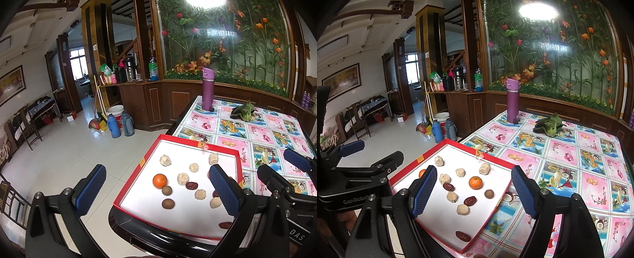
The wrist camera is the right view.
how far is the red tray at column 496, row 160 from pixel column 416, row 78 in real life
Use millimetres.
5599 millimetres
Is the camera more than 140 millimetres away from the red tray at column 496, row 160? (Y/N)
Y
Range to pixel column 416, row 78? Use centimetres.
459.7 centimetres
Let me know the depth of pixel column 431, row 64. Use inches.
68.2 inches
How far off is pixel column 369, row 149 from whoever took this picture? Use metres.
1.751 metres
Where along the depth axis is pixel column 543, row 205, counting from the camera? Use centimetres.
6.1 centimetres
